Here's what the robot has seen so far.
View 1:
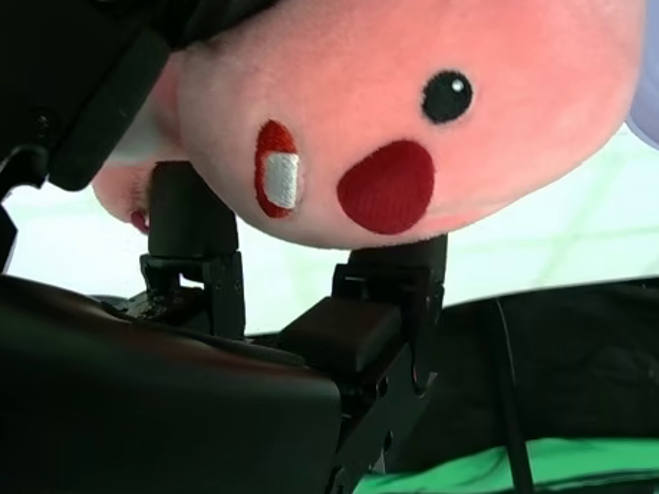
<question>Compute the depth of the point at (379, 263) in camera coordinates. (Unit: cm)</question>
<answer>12.6 centimeters</answer>
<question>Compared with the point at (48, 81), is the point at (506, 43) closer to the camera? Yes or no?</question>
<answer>No</answer>
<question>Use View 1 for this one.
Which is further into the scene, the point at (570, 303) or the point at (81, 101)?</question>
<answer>The point at (570, 303)</answer>
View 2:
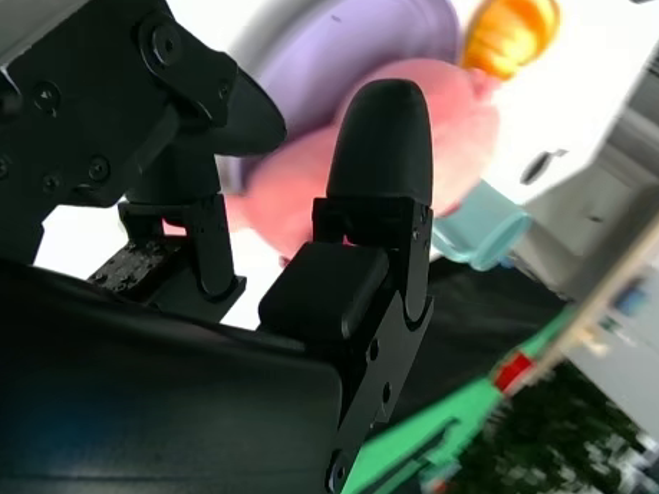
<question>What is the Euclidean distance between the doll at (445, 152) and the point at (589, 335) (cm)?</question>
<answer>242.3 centimeters</answer>
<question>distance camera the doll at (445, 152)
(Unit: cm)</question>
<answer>34.4 centimeters</answer>
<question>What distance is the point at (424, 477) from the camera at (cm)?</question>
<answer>146.0 centimeters</answer>
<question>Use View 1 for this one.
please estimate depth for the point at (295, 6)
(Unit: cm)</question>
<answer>8.5 centimeters</answer>
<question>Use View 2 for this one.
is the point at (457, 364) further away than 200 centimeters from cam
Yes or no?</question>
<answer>No</answer>
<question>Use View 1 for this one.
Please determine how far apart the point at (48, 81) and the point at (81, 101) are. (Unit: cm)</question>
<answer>0.4 centimeters</answer>
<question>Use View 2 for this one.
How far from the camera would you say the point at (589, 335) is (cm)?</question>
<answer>246.3 centimeters</answer>
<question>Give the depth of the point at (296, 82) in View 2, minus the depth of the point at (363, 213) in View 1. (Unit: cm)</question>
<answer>27.4 centimeters</answer>
